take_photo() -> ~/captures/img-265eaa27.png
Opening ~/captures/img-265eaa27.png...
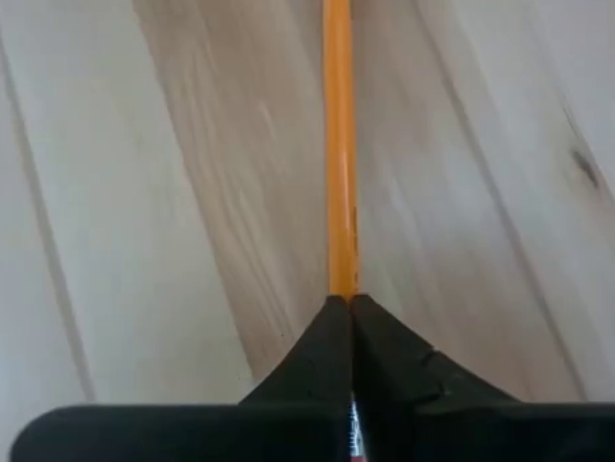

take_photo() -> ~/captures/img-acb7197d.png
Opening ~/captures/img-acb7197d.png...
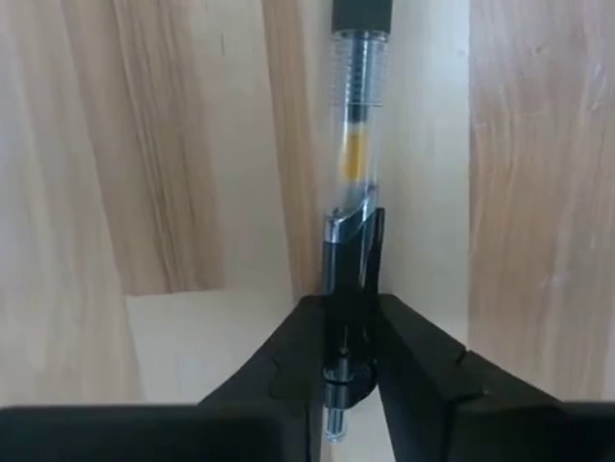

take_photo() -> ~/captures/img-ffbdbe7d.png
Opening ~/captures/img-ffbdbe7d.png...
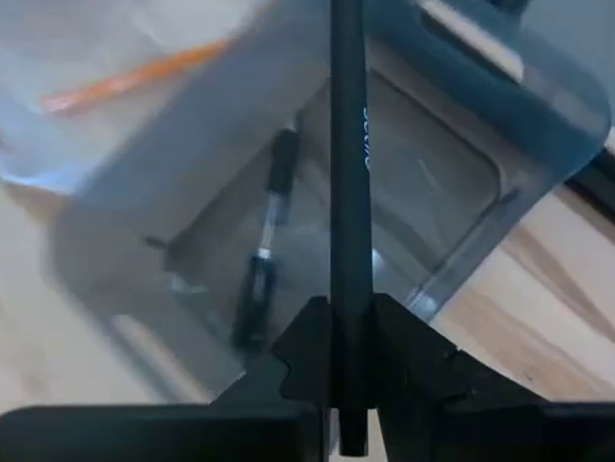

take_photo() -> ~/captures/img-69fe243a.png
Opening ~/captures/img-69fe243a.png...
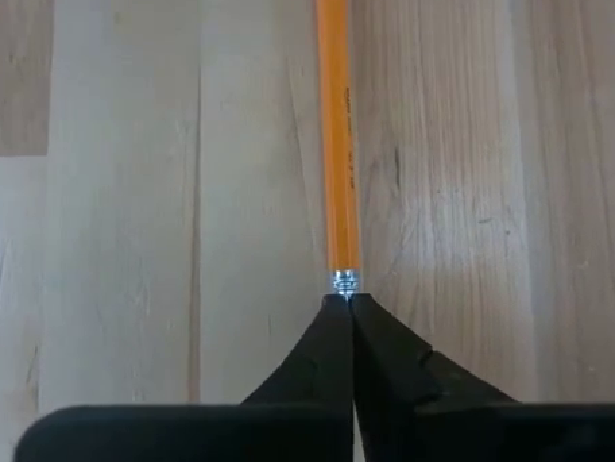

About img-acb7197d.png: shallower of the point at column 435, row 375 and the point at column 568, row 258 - The point at column 435, row 375.
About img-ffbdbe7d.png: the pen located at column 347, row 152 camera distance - 11.2 centimeters.
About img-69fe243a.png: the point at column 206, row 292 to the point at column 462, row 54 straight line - 8.0 centimeters.
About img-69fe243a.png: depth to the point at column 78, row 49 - 10.8 centimeters.
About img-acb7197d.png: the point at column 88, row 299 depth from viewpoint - 10.6 centimeters.
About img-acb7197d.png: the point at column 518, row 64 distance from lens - 9.2 centimeters.
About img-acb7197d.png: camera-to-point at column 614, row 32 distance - 9.0 centimeters.
